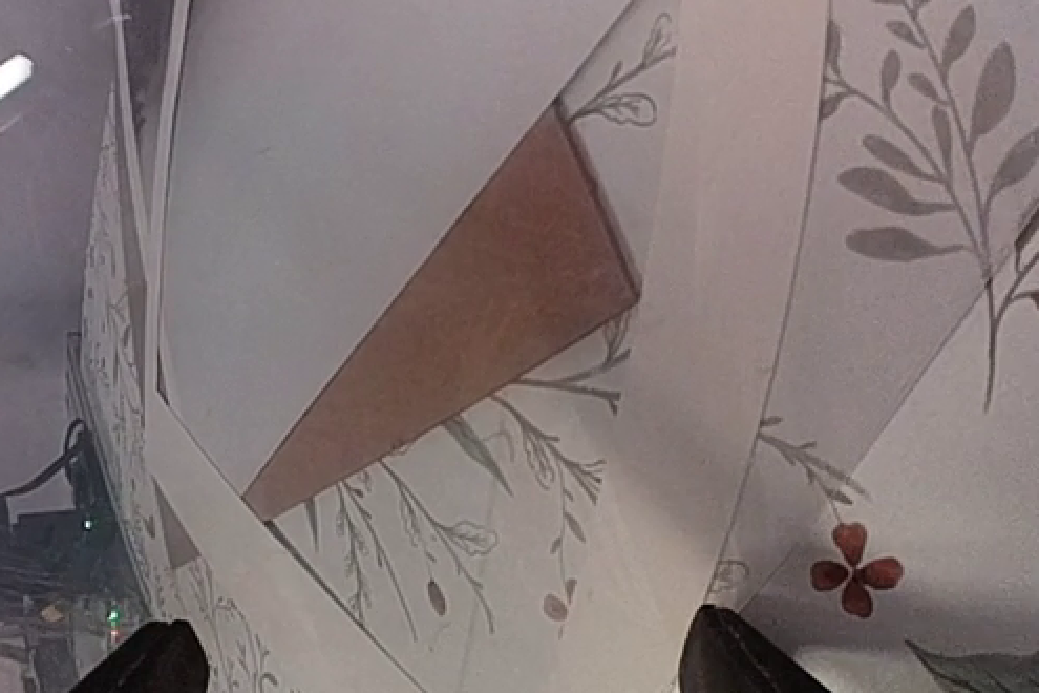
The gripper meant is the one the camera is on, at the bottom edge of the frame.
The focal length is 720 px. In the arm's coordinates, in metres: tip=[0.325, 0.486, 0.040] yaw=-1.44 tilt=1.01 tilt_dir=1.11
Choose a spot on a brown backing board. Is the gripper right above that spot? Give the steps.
Brown backing board: at (525, 276)
Spot straight below the gripper: (595, 601)
Error right in the image ~ -0.015 m
Error up in the image ~ 0.056 m
Image right, in the arm's axes = (cos(yaw), sin(yaw)) = (cos(-1.44), sin(-1.44)) = (0.130, -0.991)
Image up, in the arm's axes = (-sin(yaw), cos(yaw)) = (0.991, 0.130)
Move = error right * image right + error up * image up = -0.015 * (0.130, -0.991) + 0.056 * (0.991, 0.130) = (0.054, 0.022) m
New position = tip + move = (0.325, 0.486) + (0.054, 0.022) = (0.379, 0.508) m
Distance to move = sqrt(0.054**2 + 0.022**2) = 0.058 m
Lined up (within 0.02 m)? 0.058 >= 0.02, so no
